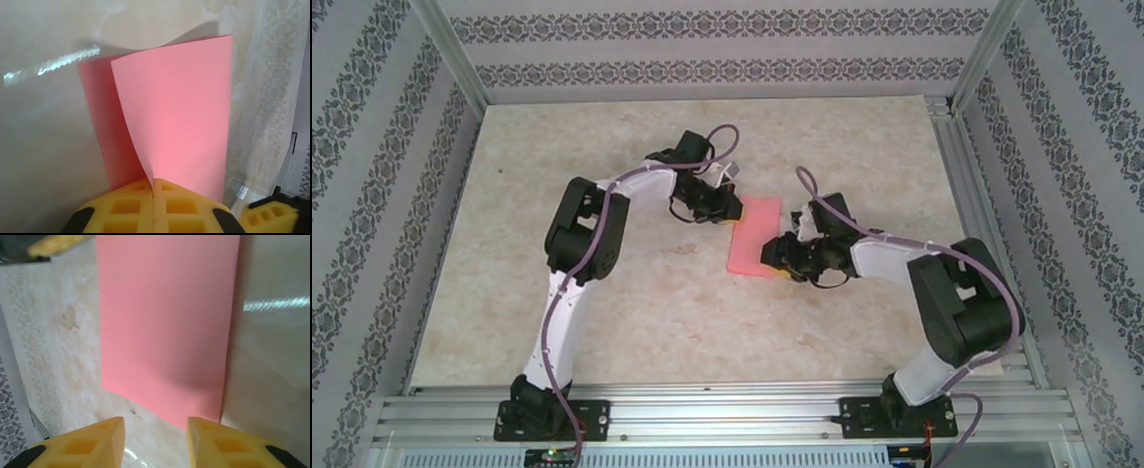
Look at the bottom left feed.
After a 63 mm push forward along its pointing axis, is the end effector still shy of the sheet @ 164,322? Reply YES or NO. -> NO
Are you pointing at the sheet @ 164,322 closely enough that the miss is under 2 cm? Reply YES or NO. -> NO
